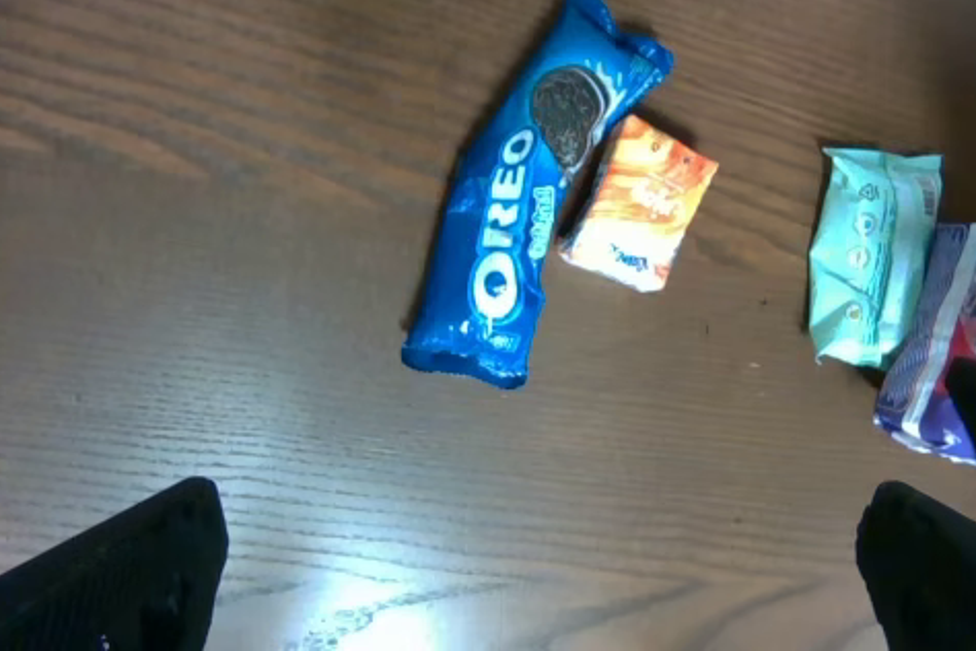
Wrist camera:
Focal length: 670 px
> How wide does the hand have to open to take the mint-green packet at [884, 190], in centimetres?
5.9 cm, roughly.
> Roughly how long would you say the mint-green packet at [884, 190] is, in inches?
Around 4.6 in, longest side.
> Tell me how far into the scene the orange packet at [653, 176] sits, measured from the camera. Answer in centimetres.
That's 31.4 cm.
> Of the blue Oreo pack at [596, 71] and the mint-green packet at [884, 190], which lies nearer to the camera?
The blue Oreo pack is in front.
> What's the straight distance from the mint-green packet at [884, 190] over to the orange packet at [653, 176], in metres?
0.137 m or so.
